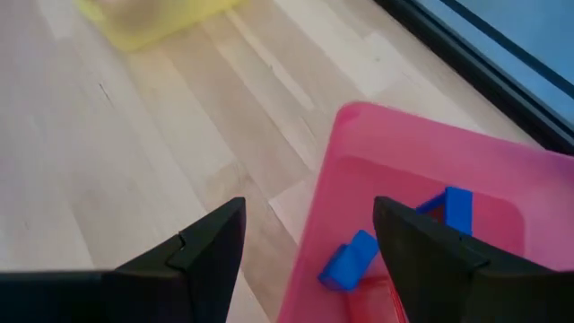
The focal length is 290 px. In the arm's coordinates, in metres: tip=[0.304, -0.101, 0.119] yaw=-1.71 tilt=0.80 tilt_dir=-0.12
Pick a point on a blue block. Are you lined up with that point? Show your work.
Blue block: at (345, 268)
Where the gripper would land if lowered straight down: (302, 255)
Offset right in the image ≈ 0.022 m
Offset up in the image ≈ -0.015 m
Image right, in the arm's axes = (cos(yaw), sin(yaw)) = (cos(-1.71), sin(-1.71)) = (-0.139, -0.990)
Image up, in the arm's axes = (-sin(yaw), cos(yaw)) = (0.990, -0.139)
Move = offset right × image right + offset up × image up = 0.022 × (-0.139, -0.990) + (-0.015) × (0.990, -0.139) = (-0.018, -0.020) m
Goal = tip + move = (0.304, -0.101) + (-0.018, -0.020) = (0.286, -0.121) m
Length of the move = √((-0.018)² + (-0.020)²) = 0.027 m
Lined up (within 0.02 m)? 0.027 ≥ 0.02, so no
